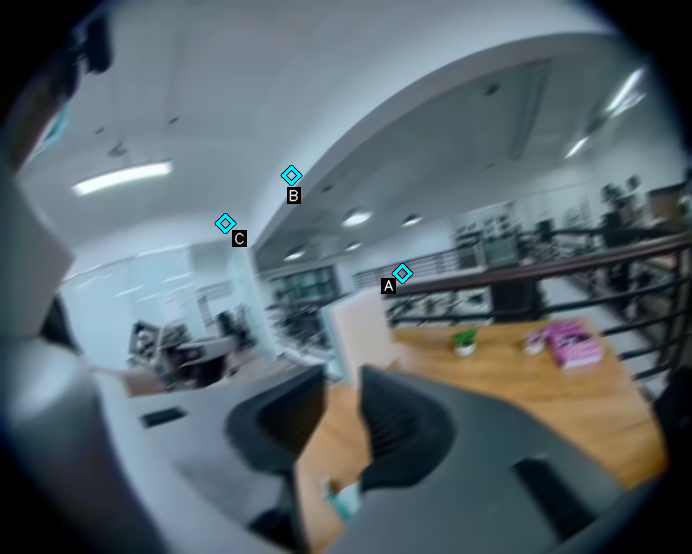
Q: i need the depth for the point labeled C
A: 2.28 m
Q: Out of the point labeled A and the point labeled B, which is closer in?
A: the point labeled B
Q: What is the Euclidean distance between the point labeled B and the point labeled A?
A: 5.36 m
